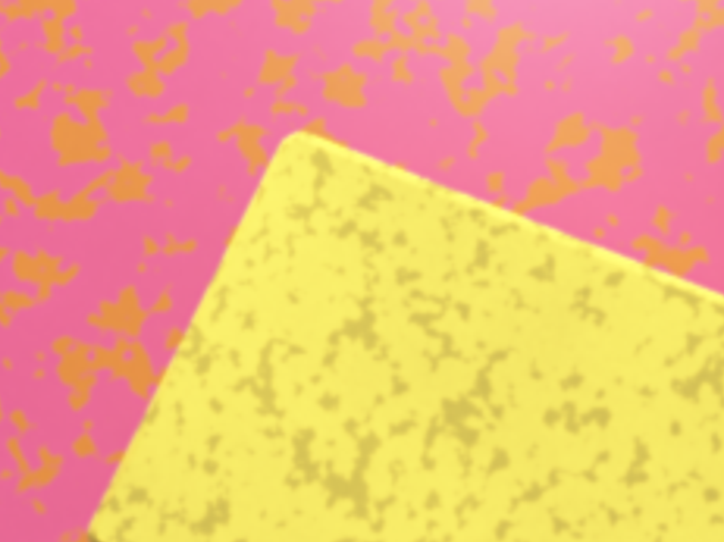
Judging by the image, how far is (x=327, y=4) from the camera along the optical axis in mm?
239

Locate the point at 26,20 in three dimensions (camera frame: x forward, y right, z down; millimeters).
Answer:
(246, -64, -48)

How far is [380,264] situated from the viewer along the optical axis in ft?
0.617

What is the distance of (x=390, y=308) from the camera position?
186mm

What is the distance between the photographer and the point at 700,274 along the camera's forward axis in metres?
0.214

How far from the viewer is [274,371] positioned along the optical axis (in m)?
0.185

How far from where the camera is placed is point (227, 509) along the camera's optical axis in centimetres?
18.0

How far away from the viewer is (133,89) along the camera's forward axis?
0.239 m

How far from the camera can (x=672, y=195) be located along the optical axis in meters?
0.219
